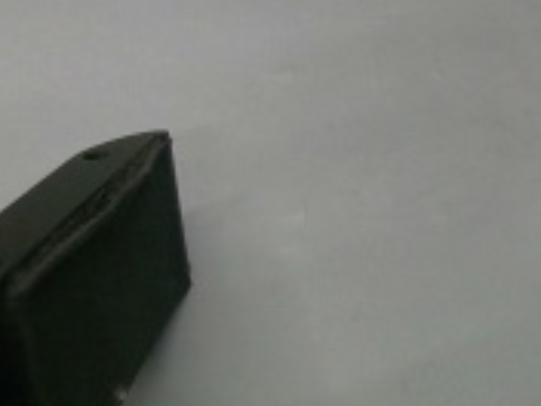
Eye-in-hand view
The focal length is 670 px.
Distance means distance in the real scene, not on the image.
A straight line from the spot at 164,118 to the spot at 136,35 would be 1.1 in long.
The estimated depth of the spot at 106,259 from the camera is 3.5 in.
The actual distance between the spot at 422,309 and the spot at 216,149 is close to 2.0 in.
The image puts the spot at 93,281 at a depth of 3.4 in.
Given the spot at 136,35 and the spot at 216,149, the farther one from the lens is the spot at 136,35.
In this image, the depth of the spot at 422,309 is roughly 5.0 in.
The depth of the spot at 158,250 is 3.9 in.
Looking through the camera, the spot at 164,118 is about 5.6 in away.
